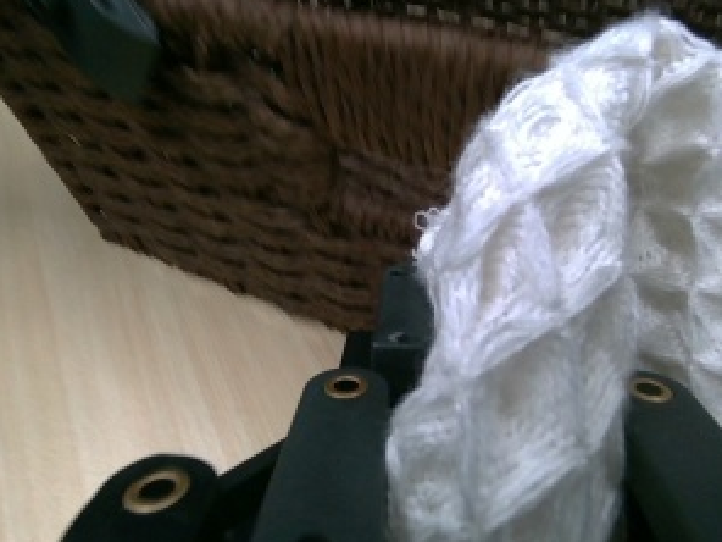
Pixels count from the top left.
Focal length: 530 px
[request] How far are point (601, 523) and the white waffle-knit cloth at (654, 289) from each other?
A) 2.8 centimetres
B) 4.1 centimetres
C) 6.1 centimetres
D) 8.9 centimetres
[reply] B)
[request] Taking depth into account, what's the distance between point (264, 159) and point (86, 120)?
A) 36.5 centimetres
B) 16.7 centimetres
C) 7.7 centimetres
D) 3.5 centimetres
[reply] C)
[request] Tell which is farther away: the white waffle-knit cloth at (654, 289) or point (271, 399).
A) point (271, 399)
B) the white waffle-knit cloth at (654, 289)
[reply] A)
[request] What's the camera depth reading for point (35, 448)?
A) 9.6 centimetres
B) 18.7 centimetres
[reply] B)
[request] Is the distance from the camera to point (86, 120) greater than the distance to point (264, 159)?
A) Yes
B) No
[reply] A)
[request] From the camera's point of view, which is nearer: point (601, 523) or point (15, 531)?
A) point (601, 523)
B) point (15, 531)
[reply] A)
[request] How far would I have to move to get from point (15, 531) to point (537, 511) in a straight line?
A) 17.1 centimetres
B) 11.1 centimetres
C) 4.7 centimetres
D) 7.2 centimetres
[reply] A)
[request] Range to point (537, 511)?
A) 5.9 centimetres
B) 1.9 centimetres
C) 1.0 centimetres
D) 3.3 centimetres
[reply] A)
